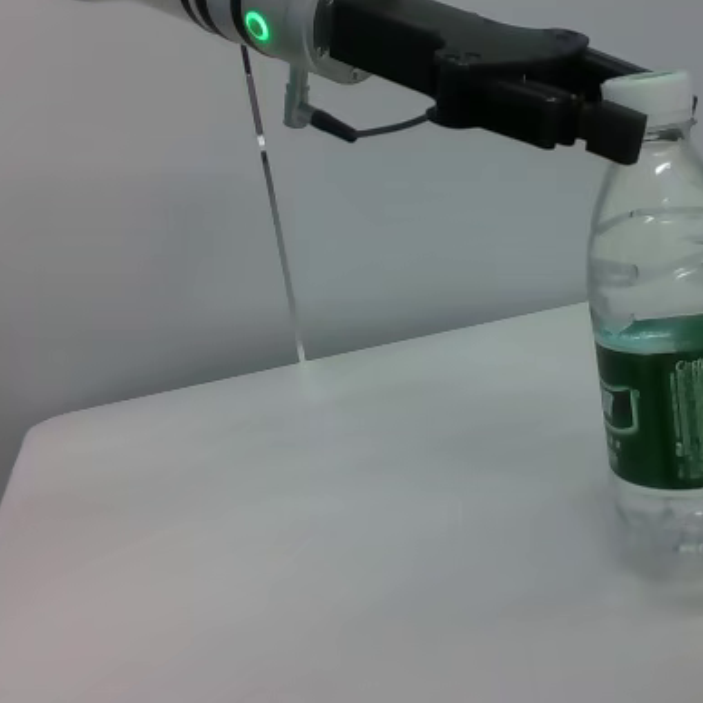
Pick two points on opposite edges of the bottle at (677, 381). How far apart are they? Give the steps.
True size ~ 20.2 cm
Opposite edges: (647, 73), (697, 578)
Apparent size = sqrt((697 - 647)**2 + (578 - 73)**2) = 507 px
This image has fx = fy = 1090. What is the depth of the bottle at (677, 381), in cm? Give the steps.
Distance = focal length * true size / apparent size = 1090 * 20.2 / 507 = 43.4 cm
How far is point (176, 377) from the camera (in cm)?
82.0
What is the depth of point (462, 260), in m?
0.860
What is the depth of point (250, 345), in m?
0.831
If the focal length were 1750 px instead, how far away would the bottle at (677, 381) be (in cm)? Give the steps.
Distance = focal length * true size / apparent size = 1750 * 20.2 / 507 = 69.7 cm
